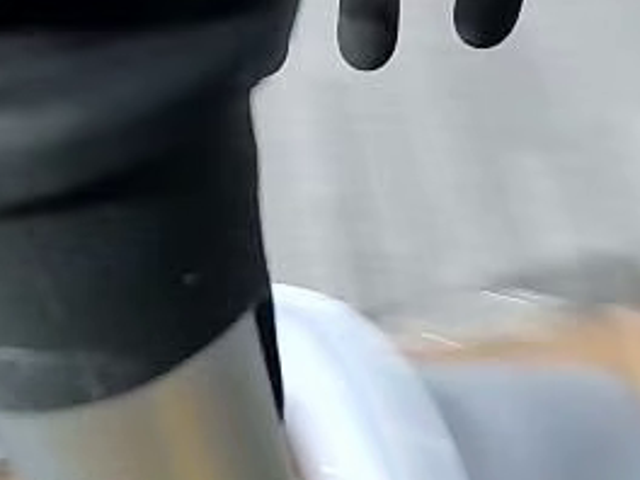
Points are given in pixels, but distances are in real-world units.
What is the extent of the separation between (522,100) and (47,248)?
2.014 feet

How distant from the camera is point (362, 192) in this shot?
766 millimetres

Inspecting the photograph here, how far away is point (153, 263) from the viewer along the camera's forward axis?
0.068 meters

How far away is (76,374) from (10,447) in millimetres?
16

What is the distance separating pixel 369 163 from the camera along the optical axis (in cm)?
75.6

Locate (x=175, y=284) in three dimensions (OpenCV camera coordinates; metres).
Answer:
(-0.014, 0.004, 0.070)

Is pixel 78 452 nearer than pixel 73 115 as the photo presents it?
No

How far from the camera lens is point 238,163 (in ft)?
0.228

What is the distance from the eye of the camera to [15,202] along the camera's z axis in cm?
6.0

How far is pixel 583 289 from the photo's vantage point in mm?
599

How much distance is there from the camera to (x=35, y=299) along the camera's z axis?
66 mm

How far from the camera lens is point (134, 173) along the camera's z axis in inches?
2.41

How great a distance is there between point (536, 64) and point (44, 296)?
0.613 metres

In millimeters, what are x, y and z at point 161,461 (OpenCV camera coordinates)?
(-17, 24, 80)

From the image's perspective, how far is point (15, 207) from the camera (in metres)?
0.060

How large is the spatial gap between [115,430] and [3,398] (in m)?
0.011

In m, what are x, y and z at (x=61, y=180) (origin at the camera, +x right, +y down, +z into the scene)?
(-0.021, -0.005, 0.059)

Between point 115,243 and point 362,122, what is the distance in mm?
712
